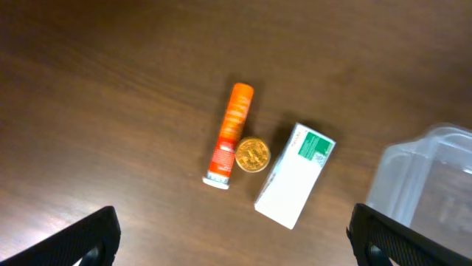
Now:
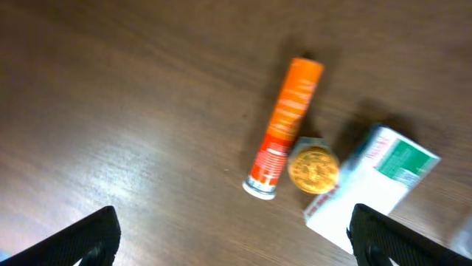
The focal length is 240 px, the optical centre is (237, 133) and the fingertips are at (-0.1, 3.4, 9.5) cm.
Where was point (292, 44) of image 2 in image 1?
[233, 78]
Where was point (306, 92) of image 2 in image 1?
[244, 105]
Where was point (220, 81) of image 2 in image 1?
[184, 105]
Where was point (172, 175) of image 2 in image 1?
[144, 185]
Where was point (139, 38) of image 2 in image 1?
[123, 77]
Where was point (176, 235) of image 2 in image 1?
[144, 244]
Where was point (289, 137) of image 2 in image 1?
[235, 137]
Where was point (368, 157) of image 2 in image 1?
[290, 146]
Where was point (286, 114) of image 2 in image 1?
[231, 120]
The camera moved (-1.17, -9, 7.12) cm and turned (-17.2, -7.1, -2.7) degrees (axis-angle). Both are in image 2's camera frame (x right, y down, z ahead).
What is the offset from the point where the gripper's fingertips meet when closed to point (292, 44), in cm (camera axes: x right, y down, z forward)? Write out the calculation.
Same point in image 1: (233, 78)
Lens distortion: small
With the camera's turn undone = (233, 78) rotated by (17.2, 7.1, 2.7) degrees = (269, -6)
Parallax in y = -6 - 44 = -50 px
Pixels from centre = -6 - 133 = -139 px
Depth = (focal length × move down - pixels from centre × move ahead) / parallax = (240 × (-9) - (-139) × 7.12) / (-50) = (-2160 - (-989.68)) / (-50) = -1170.32 / (-50) = 23.4 cm
Right of the camera = (x - centre x) × depth / focal length = (292 - 237) × 23.4 / 240 = 5.4 cm
Down from the camera = (y - centre y) × depth / focal length = (44 - 133) × 23.4 / 240 = -8.7 cm
From the fingertips = (right, down, depth) - fingertips = (5.4, -8.7, 23.4) - (-0.1, 3.4, 9.5) = (5.5, -12.1, 13.9) cm
Would closing now pinch that exact spot? no
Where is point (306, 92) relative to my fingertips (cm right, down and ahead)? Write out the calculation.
Same point in image 1: (244, 105)
Lens distortion: small
With the camera's turn undone = (244, 105) rotated by (17.2, 7.1, 2.7) degrees = (279, 27)
Parallax in y = 27 - 92 = -65 px
Pixels from centre = 27 - 133 = -106 px
Depth = (focal length × move down - pixels from centre × move ahead) / parallax = (240 × (-9) - (-106) × 7.12) / (-65) = (-2160 - (-754.72)) / (-65) = -1405.28 / (-65) = 21.6 cm
Right of the camera = (x - centre x) × depth / focal length = (306 - 237) × 21.6 / 240 = 6.2 cm
Down from the camera = (y - centre y) × depth / focal length = (92 - 133) × 21.6 / 240 = -3.7 cm
From the fingertips = (right, down, depth) - fingertips = (6.2, -3.7, 21.6) - (-0.1, 3.4, 9.5) = (6.3, -7.1, 12.1) cm
Would closing now pinch that exact spot? no
